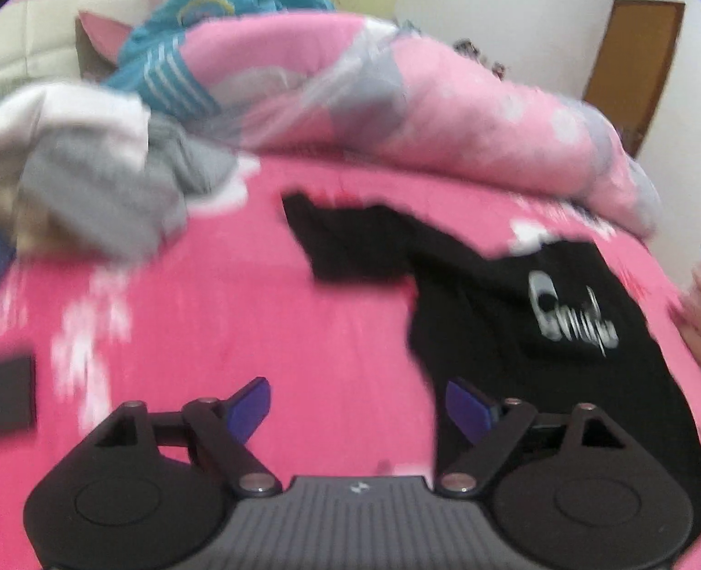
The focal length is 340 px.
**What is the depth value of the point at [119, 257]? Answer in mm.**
254 mm

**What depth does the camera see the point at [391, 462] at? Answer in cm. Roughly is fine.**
20 cm

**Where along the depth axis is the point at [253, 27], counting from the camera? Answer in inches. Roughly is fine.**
16 in

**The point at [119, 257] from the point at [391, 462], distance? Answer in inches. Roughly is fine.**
11 in

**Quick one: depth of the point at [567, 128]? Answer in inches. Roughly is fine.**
24 in

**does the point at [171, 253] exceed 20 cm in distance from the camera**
yes

